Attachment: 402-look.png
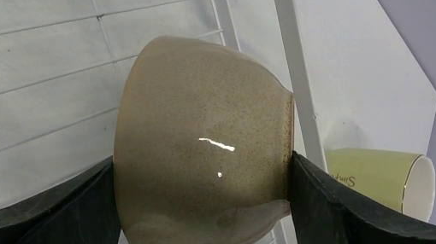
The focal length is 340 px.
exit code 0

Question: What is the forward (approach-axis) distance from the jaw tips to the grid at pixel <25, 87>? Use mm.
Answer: 64

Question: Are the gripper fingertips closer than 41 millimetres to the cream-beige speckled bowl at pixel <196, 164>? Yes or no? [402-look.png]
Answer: Yes.

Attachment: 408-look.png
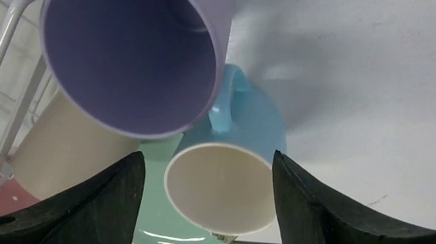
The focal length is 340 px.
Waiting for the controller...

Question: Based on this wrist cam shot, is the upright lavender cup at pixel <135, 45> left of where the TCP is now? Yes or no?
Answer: Yes.

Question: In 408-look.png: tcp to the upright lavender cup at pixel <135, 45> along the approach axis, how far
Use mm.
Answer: 91

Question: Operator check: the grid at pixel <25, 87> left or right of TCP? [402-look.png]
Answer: left

